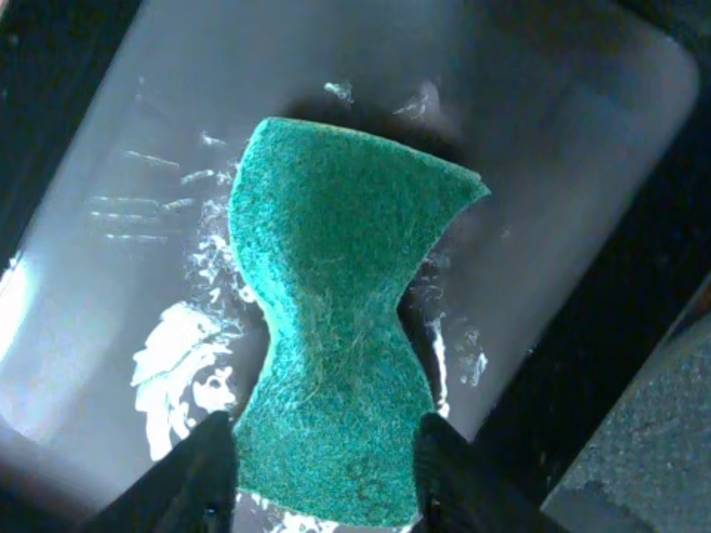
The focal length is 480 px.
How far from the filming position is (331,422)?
0.138m

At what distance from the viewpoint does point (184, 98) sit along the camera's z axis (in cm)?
15.6

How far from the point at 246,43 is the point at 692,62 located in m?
0.142

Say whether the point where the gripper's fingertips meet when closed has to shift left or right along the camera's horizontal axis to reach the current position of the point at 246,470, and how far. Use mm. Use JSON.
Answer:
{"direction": "left", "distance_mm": 26}

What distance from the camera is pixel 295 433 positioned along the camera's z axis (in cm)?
13.9

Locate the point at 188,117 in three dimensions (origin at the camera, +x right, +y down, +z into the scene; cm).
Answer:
(-5.6, -5.0, 15.7)

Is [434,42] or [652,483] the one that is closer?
[434,42]

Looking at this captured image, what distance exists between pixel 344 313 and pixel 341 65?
81 millimetres

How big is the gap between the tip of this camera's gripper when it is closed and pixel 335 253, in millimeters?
52

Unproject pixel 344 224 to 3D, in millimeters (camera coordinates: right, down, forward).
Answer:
(-3, -11, 130)

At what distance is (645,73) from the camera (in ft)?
0.520

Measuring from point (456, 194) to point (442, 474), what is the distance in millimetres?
77

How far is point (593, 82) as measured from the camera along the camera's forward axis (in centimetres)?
15.9

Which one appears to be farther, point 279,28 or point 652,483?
point 652,483

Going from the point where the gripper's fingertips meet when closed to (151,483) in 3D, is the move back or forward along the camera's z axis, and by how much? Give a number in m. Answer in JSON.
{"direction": "back", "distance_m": 0.032}

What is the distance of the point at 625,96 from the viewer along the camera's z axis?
0.524ft

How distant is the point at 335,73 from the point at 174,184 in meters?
0.065

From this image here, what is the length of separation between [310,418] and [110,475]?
0.093 metres

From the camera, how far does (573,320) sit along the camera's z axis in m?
0.161

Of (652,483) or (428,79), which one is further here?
(652,483)

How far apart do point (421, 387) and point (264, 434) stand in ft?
0.158

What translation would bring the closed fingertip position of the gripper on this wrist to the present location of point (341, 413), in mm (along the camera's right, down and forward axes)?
(3, 8, 43)

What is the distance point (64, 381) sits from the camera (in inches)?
6.60

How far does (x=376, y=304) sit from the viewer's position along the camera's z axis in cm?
13.5

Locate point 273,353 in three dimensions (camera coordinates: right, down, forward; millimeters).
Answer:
(-24, 25, 138)
